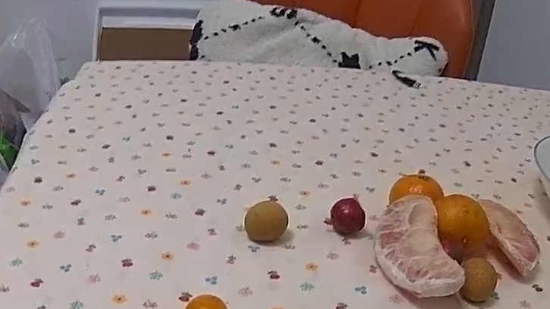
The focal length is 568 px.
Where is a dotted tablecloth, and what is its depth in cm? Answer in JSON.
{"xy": [172, 174], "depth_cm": 42.4}
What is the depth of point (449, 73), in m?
1.024
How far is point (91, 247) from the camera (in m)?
0.338
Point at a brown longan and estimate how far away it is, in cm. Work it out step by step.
Position in the image: (266, 221)
Edge pixels: (245, 232), (287, 212)
Apparent span = √((287 − 245)² + (232 − 212)²) = 47 px
Actual span ≈ 3.0 cm
Distance from the camera = focal length × actual span ÷ apparent span = 568 × 3.0 ÷ 47 = 36.3 cm
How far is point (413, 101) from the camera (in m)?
0.626
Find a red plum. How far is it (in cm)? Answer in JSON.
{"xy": [347, 216], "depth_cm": 37.6}
